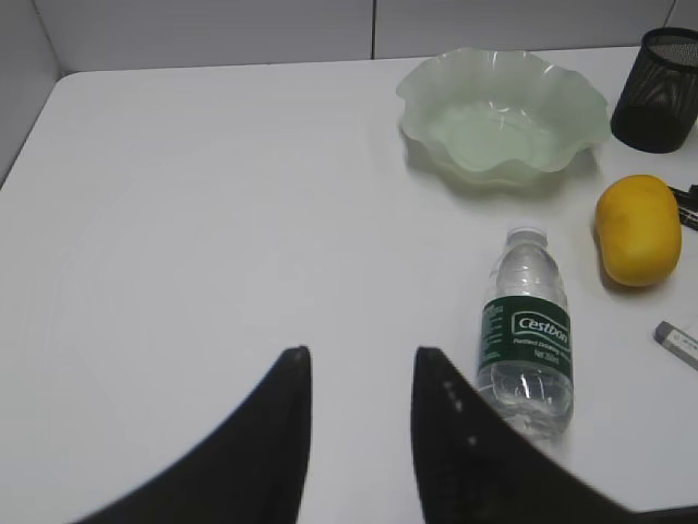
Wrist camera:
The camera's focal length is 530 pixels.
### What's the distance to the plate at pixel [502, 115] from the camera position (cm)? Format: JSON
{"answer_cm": 60.9}

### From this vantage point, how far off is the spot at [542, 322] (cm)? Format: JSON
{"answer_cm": 35.3}

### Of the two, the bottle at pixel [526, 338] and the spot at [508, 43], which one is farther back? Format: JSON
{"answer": "spot at [508, 43]"}

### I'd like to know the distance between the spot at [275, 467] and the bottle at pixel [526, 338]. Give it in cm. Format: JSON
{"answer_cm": 29.8}

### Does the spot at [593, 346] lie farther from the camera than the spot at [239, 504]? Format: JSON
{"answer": true}

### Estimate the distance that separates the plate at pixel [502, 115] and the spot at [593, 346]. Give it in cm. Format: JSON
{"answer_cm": 30.0}

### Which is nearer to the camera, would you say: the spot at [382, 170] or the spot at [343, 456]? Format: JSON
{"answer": "spot at [343, 456]"}

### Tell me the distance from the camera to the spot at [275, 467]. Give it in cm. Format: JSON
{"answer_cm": 7.7}

